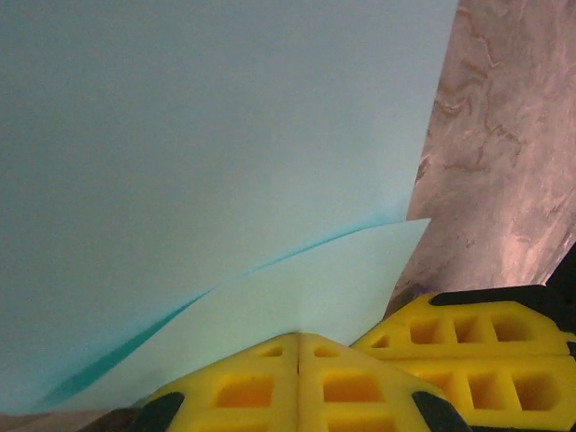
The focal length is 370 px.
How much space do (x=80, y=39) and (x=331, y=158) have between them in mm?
49

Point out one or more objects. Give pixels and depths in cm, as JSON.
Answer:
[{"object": "paper", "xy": [220, 132], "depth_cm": 5.5}]

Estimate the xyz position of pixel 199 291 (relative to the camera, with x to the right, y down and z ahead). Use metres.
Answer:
(-0.016, 0.013, 0.064)

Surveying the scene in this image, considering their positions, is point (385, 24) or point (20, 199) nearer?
point (20, 199)

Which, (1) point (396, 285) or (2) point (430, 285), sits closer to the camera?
(1) point (396, 285)

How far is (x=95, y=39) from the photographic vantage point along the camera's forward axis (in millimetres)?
40

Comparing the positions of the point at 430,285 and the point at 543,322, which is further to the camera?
the point at 430,285

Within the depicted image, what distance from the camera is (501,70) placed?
0.12 meters

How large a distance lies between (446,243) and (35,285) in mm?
141

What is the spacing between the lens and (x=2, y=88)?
0.04m

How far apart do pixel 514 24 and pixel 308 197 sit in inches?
3.81

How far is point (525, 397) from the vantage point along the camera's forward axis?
0.318ft

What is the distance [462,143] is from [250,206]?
0.09 meters

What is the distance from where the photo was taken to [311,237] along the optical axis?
82 mm

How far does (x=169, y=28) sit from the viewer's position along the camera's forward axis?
0.04 metres

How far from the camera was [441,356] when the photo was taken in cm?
10.4

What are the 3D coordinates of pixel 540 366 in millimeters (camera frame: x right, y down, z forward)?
(66, 40, 95)

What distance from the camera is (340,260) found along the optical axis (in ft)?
0.30
